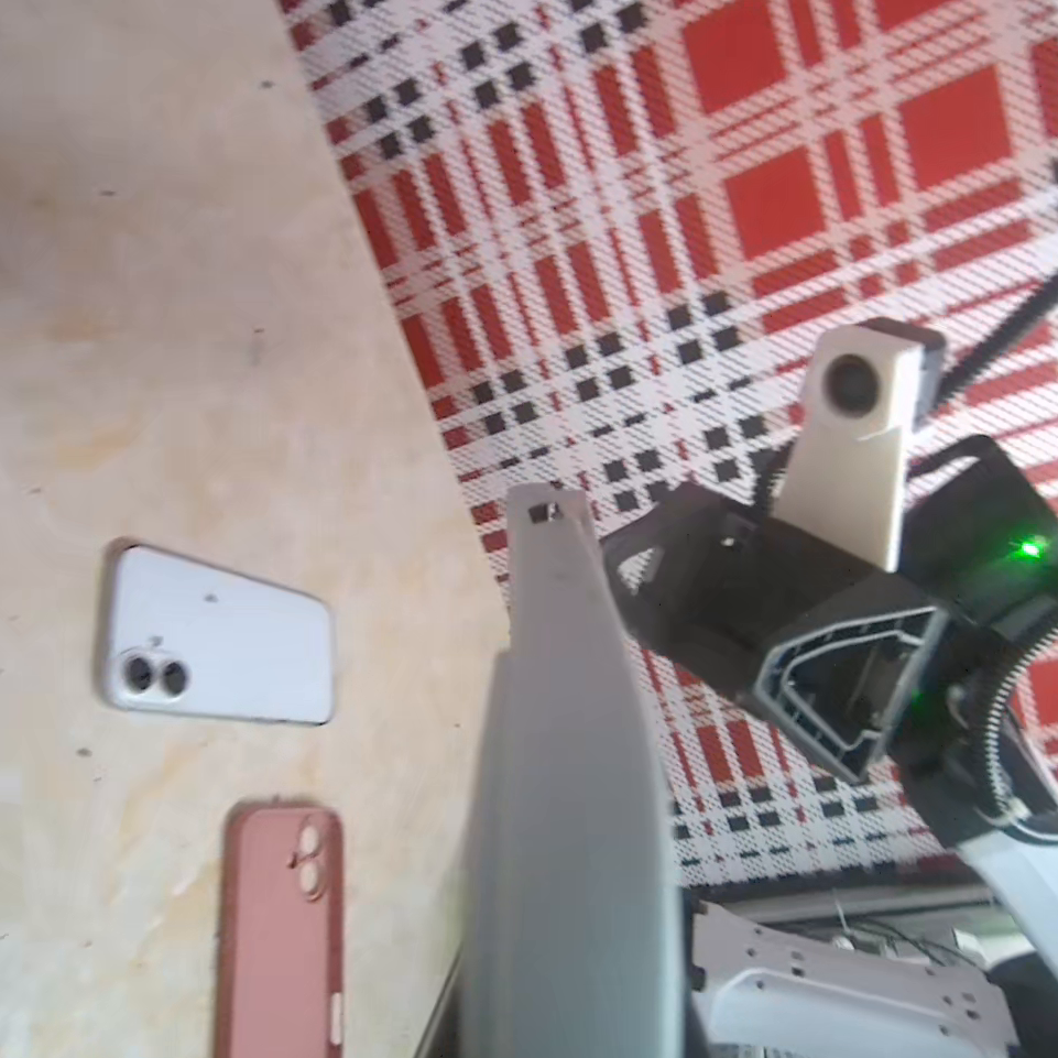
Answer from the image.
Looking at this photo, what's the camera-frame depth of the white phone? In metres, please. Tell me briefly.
0.376 m or so.

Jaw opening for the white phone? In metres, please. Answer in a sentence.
It measures about 0.070 m.

